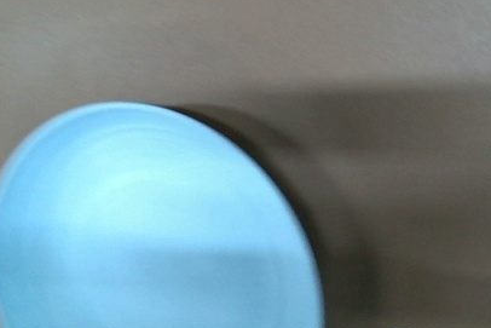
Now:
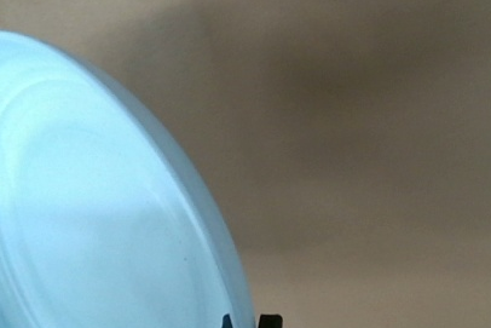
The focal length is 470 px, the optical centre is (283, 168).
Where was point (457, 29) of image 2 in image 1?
[253, 89]
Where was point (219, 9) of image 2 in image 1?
[17, 2]
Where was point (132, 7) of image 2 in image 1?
out of view
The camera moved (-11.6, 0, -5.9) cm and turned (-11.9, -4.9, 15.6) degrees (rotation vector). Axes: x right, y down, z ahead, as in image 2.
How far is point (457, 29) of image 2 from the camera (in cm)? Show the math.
In image 1: (253, 89)
Lens distortion: small
Without the rotation = (253, 89) rotated by (11.9, 4.9, -15.6) degrees = (257, -9)
Disparity in x = 257 - 457 = -200 px
Pixels from centre = 257 - 283 = -26 px
Depth = (focal length × move right - pixels from centre × move ahead) / disparity = (470 × (-11.6) - (-26) × (-5.9)) / (-200) = (-5452 - 153.4) / (-200) = -5605.4 / (-200) = 28.0 cm
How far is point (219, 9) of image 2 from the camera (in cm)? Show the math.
In image 1: (17, 2)
Lens distortion: small
Without the rotation = (17, 2) rotated by (11.9, 4.9, -15.6) degrees = (0, -27)
Disparity in x = 0 - 219 = -219 px
Pixels from centre = 0 - 283 = -283 px
Depth = (focal length × move right - pixels from centre × move ahead) / disparity = (470 × (-11.6) - (-283) × (-5.9)) / (-219) = (-5452 - 1669.7) / (-219) = -7121.7 / (-219) = 32.5 cm
